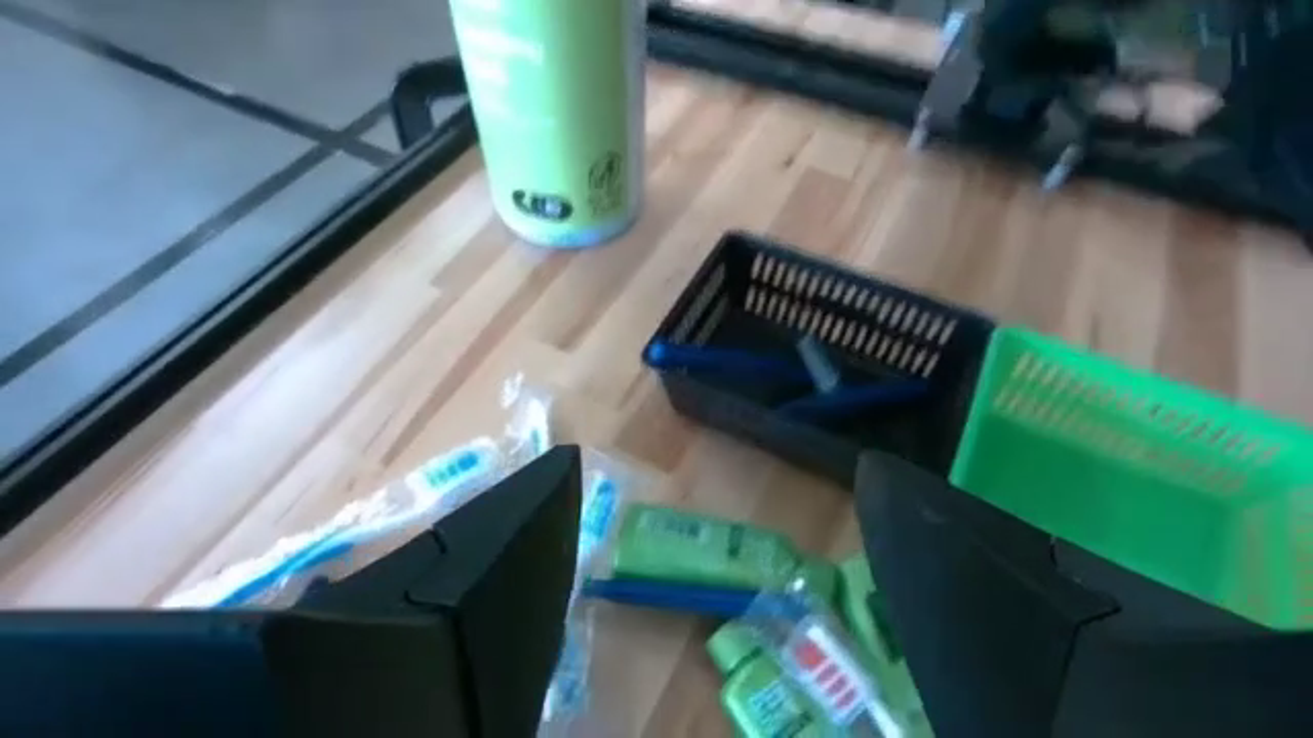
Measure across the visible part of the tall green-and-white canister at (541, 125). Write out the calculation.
Physical size ≈ 10.0 cm
Edge pixels: (476, 125), (643, 125)
Apparent size = 643 − 476 = 167 px
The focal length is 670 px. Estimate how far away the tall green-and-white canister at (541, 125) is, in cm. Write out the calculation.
Depth = focal length × physical size / apparent size = 670 × 10.0 / 167 = 40.1 cm
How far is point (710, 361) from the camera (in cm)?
33.4
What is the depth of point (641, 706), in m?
0.278
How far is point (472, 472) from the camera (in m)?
0.332
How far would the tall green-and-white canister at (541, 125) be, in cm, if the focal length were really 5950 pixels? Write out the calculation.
Depth = focal length × physical size / apparent size = 5950 × 10.0 / 167 = 356.3 cm
